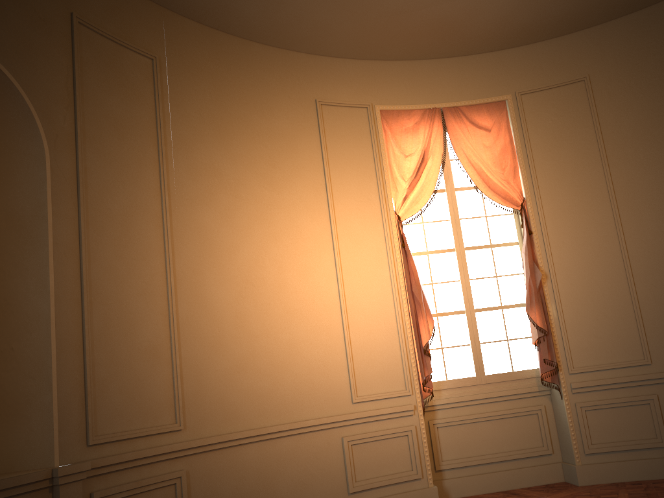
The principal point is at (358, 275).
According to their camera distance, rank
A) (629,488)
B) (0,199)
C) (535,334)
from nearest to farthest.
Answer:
(0,199) < (629,488) < (535,334)

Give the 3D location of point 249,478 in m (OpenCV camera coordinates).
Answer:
(-0.81, 1.50, 4.25)

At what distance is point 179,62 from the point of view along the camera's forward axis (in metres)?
4.61

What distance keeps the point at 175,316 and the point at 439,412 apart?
104 inches

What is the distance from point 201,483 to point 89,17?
3317mm

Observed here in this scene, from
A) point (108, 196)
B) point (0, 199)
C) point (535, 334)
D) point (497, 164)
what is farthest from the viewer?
point (497, 164)

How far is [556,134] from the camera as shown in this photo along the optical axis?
18.5 feet

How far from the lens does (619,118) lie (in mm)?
5461

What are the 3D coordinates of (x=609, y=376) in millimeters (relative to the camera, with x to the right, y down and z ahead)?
(2267, 910, 5188)

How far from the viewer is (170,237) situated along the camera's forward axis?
165 inches

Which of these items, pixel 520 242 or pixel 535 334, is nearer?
pixel 535 334

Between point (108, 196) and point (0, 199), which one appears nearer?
point (0, 199)

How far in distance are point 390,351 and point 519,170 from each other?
221 centimetres

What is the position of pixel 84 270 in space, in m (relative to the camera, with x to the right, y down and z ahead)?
(-1.68, -0.03, 3.52)

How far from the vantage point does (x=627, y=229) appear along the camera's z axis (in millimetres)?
5312

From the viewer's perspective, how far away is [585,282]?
5355 millimetres

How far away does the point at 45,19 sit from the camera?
364 centimetres

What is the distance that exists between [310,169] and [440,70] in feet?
5.95

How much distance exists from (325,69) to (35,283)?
3.39 m

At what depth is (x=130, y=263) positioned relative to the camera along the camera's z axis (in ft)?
12.7

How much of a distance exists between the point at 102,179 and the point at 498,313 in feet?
12.1

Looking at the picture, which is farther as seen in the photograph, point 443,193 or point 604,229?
point 443,193

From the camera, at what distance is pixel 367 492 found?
15.7ft
